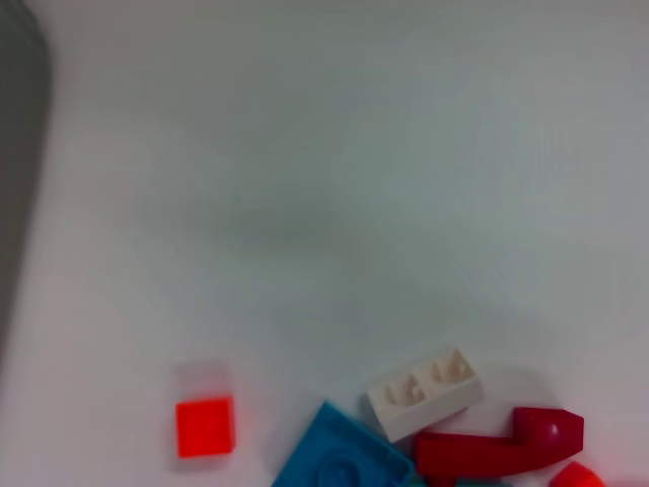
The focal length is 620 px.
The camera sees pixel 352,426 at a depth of 18.0 centimetres.
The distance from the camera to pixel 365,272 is 19.6 centimetres.
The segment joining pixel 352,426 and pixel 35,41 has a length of 15.2 centimetres.
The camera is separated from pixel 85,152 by 20.4 centimetres.
